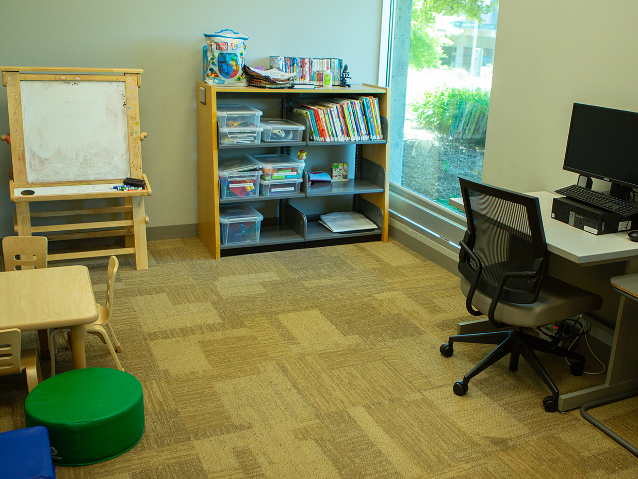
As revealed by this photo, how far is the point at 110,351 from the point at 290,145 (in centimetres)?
226

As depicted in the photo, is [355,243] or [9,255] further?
[355,243]

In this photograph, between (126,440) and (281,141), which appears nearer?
(126,440)

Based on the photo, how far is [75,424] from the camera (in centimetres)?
242

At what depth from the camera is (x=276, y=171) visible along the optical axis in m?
4.80

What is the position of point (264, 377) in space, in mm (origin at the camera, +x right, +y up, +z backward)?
(-253, -653, -3128)

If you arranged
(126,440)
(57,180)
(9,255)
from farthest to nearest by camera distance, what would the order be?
(57,180)
(9,255)
(126,440)

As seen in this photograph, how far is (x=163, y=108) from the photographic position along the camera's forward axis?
4.83 meters

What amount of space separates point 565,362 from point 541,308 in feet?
2.28

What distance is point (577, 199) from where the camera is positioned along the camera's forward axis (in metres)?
3.08

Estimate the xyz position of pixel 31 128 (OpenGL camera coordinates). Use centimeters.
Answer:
(-178, 69, -422)

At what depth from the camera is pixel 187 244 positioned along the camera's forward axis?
5.00 m

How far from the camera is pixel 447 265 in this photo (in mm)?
4554

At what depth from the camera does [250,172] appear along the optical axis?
15.5 feet

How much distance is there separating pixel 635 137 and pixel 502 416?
4.60ft

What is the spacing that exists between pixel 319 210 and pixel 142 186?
5.28ft

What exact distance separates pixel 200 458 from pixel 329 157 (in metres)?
3.25

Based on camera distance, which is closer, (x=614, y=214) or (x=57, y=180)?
(x=614, y=214)

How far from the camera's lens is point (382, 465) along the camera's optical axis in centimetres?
249

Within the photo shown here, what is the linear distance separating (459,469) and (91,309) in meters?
1.61

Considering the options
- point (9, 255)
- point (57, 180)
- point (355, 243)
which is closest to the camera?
point (9, 255)

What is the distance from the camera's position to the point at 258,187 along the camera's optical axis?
4.77 meters

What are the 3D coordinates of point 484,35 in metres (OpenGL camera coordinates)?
(1.10, 1.36, -4.19)
